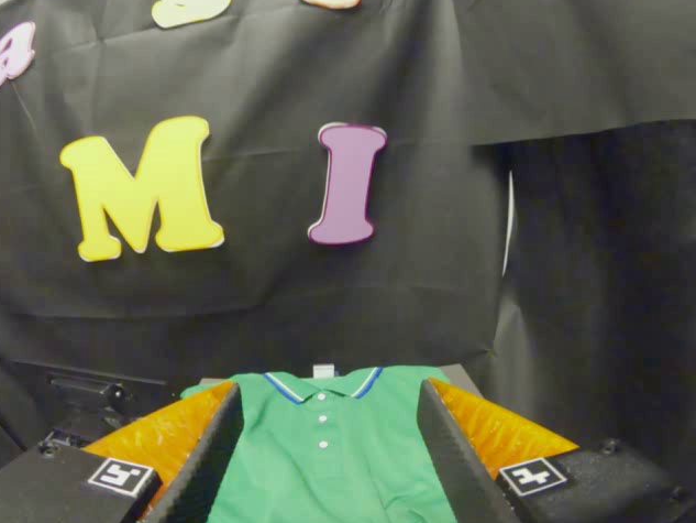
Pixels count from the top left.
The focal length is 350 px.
Question: Give an estimate of the distance between point (267, 219) and the green polo shirt at (327, 464). [mm]
Answer: 559

Question: Taking depth into account, what's the distance between point (275, 318) and point (235, 231) (mm)?
Answer: 247

Question: Estimate how far from the lens point (275, 318) is. [mm]
Answer: 794

Question: What's the z-distance of point (124, 170) from the camera (mm)?
Answer: 610

Question: Could you check if the green polo shirt at (327, 464) is closer to the camera than 120 millimetres? (Y/N)
Answer: N

Question: What's the additional depth of point (128, 171) compared with point (290, 478) (mm)?
Answer: 369

Question: Estimate the distance from the camera to point (267, 219). [mm]
Answer: 711

Question: Can you tell how far point (261, 127) is from the camera (mm)?
Answer: 644

